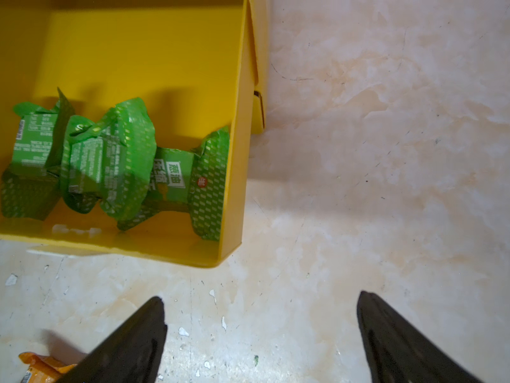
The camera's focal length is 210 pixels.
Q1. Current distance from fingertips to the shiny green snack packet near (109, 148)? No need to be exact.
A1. 13 cm

